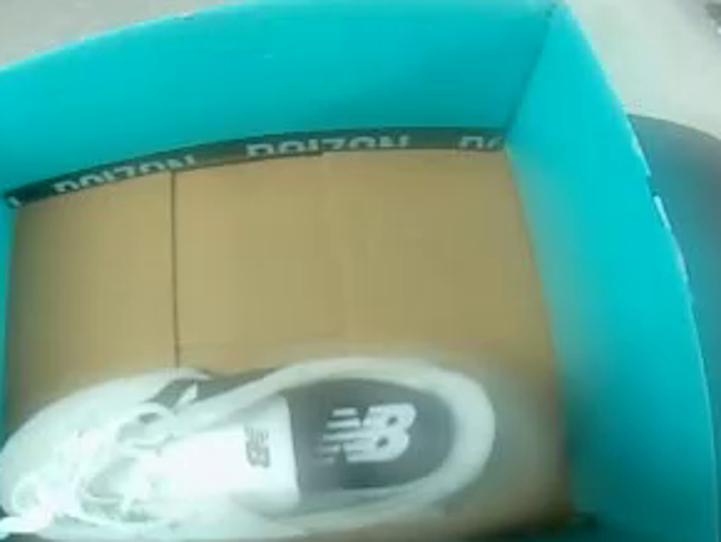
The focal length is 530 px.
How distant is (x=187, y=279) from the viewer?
13.59 inches

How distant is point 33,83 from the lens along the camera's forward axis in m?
0.251

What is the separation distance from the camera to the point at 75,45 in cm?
23.8

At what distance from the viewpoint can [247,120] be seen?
13.24 inches

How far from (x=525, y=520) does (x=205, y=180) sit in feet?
1.058

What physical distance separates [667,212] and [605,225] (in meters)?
0.185

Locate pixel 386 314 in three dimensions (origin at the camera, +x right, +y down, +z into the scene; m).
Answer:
(0.017, 0.028, 0.341)

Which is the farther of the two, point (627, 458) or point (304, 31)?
point (304, 31)

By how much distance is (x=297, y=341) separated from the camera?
332mm

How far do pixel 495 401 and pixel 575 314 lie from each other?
0.076 metres

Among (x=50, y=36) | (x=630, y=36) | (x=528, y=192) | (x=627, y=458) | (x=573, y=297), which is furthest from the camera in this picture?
(x=50, y=36)

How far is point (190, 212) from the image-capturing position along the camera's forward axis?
0.363 meters

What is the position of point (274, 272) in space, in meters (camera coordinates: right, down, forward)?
(-0.057, 0.001, 0.349)

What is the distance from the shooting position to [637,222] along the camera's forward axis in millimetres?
228

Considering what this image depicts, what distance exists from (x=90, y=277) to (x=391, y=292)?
0.698ft

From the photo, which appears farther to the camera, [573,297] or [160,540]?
[573,297]

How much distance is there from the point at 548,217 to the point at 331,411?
0.664ft

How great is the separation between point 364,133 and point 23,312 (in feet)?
0.925

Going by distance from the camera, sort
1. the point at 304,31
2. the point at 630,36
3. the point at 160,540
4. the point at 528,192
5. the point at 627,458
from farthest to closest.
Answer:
the point at 630,36, the point at 528,192, the point at 304,31, the point at 627,458, the point at 160,540

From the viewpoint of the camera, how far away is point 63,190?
36.2cm

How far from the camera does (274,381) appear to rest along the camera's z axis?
0.237 meters

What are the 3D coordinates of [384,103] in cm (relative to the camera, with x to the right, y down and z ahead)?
(1.9, -11.1, 33.7)
